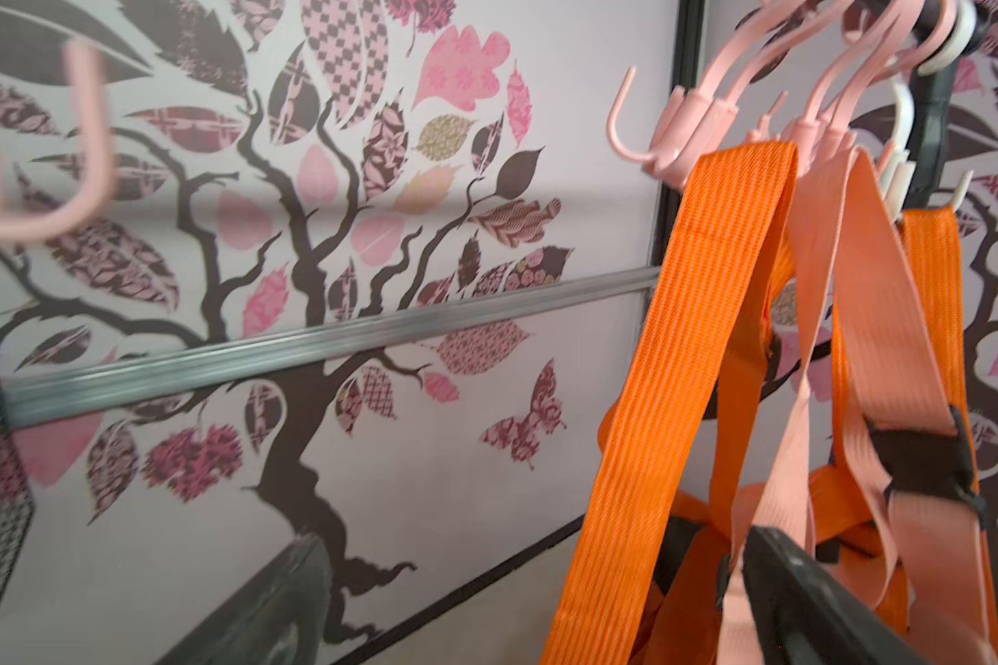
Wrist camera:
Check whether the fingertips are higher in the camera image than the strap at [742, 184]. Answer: no
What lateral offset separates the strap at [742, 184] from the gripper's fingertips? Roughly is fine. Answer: right: 0.09 m
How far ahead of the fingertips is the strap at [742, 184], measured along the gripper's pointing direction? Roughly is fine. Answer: 0.14 m
